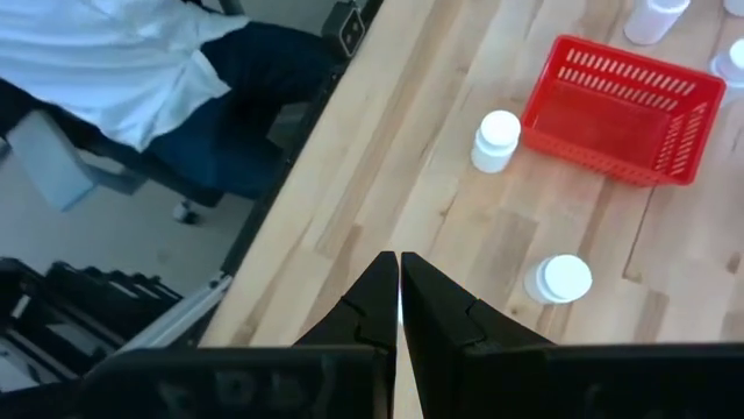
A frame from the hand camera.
What's the minimum gripper opening that fits around the cap at column 566, row 275? Answer in cm.
3.8

What does the bottle at column 496, row 135 measure across? Answer in cm.
4.0

What's farther from the viewpoint: the cap at column 566, row 275 or the basket?
basket

How far is the bottle at column 496, row 135 from me, looking through this camera? Answer in cm.
34.8

